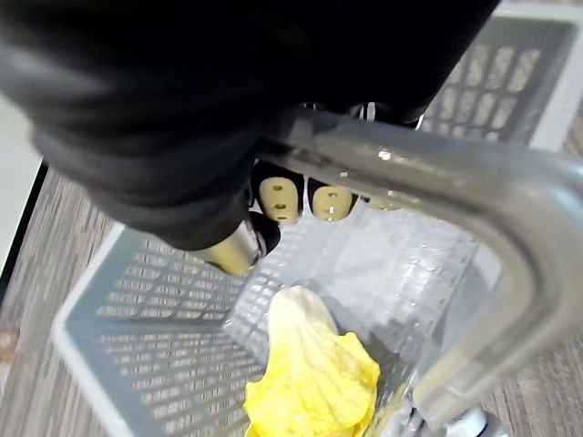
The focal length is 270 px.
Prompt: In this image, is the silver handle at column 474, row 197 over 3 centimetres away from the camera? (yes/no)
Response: Yes

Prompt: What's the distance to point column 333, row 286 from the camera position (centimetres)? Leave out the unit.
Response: 33

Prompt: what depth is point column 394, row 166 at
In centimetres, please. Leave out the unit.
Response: 6

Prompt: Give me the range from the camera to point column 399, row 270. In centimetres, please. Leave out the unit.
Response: 30

